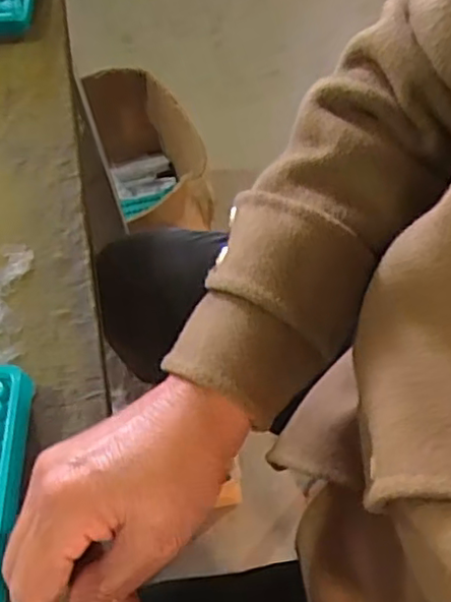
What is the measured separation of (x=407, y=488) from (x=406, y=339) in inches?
2.51

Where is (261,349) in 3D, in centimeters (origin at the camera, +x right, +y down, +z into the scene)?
(1.6, 2.1, 28.9)

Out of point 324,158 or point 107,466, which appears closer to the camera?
point 107,466

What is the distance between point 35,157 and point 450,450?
353 mm

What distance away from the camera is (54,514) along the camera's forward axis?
256mm

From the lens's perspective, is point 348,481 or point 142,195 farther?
point 142,195

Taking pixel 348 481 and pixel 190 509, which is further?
pixel 348 481

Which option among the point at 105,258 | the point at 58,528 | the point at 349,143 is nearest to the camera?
the point at 58,528

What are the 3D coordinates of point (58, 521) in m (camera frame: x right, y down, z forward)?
(-0.067, 0.088, 0.257)

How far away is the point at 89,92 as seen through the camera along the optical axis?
3.503ft

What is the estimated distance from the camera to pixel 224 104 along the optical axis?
1531mm

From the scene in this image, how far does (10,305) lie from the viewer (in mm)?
413

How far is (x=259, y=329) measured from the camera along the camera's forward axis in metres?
0.290

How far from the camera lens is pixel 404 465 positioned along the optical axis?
0.251 metres

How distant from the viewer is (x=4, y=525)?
0.338 m

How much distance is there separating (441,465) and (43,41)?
0.444 m

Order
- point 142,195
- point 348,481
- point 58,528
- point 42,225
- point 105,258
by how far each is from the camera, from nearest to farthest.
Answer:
point 58,528 → point 348,481 → point 42,225 → point 105,258 → point 142,195

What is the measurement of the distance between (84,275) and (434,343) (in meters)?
0.240

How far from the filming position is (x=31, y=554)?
257 mm

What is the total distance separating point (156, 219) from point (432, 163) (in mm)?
667

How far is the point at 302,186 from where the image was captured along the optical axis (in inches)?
12.71

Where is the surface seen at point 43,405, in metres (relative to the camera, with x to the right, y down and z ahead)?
(-0.109, 0.062, 0.383)
